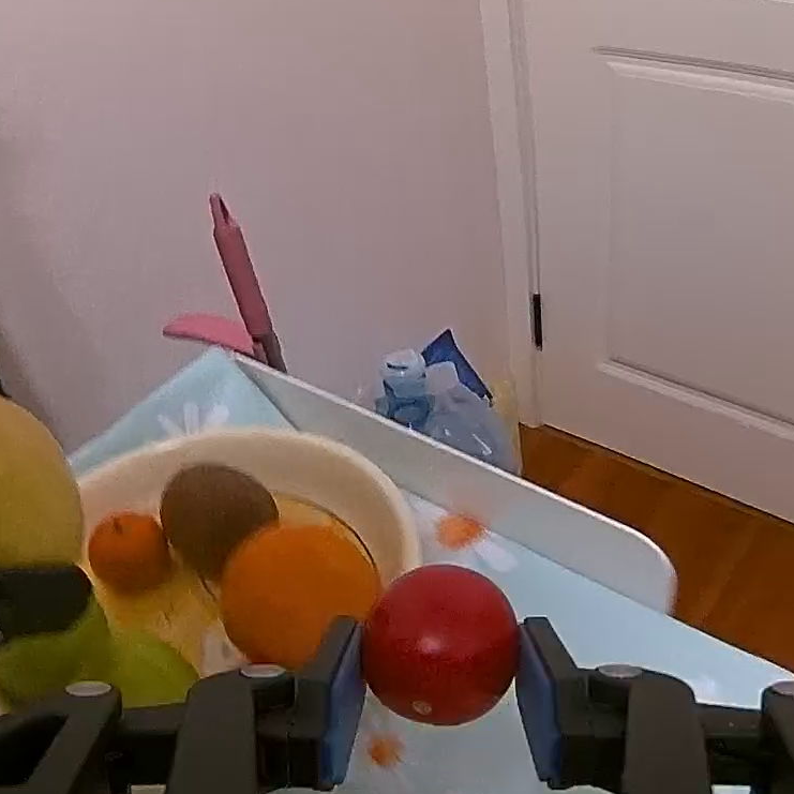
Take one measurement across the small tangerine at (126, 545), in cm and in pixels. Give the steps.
Actual size ≈ 3.9 cm
Opposite edges: (118, 512), (139, 596)
Size in pixels = √((139 - 118)² + (596 - 512)²) = 87 px
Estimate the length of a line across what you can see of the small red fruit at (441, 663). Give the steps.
Actual size ≈ 2.8 cm
Opposite edges: (441, 565), (441, 725)
Size in pixels = 725 - 565 = 160 px
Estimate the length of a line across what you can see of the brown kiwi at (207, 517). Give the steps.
Actual size ≈ 5.0 cm
Opposite edges: (174, 553), (249, 474)
Size in pixels = √((249 - 174)² + (553 - 474)²) = 109 px
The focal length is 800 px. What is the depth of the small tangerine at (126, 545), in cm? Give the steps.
Depth = focal length · actual size / size in pixels = 800 · 3.9 / 87 = 35.9 cm
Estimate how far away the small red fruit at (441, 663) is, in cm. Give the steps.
Depth = focal length · actual size / size in pixels = 800 · 2.8 / 160 = 14.0 cm
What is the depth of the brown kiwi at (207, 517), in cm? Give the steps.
Depth = focal length · actual size / size in pixels = 800 · 5.0 / 109 = 36.7 cm
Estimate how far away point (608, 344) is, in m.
1.40
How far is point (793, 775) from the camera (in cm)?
7.2
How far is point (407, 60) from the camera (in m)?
1.07
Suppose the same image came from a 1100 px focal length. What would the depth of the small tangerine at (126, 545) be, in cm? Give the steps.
Depth = focal length · actual size / size in pixels = 1100 · 3.9 / 87 = 49.3 cm
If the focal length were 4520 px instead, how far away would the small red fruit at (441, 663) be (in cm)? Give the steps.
Depth = focal length · actual size / size in pixels = 4520 · 2.8 / 160 = 79.1 cm
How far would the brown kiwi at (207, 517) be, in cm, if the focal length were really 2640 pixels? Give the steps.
Depth = focal length · actual size / size in pixels = 2640 · 5.0 / 109 = 121.1 cm
